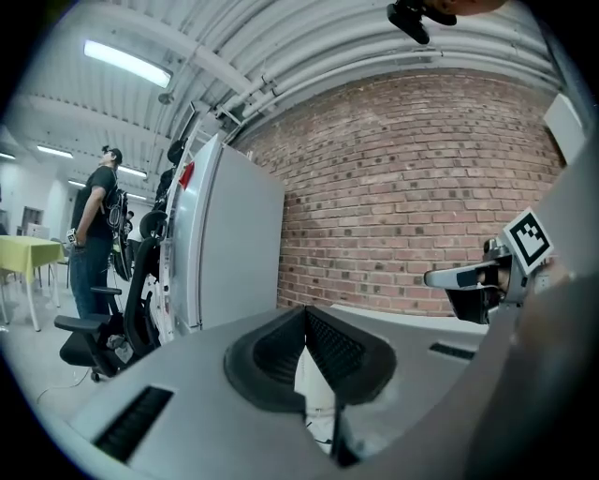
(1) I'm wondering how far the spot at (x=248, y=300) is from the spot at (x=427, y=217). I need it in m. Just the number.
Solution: 0.974
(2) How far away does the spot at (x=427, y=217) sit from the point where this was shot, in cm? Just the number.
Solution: 53.3
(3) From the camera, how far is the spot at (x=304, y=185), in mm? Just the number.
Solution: 941
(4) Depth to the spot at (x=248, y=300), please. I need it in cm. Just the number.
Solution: 67.3
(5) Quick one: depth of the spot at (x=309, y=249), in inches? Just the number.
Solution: 33.8
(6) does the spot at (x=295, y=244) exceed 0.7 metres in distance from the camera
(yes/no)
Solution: Yes
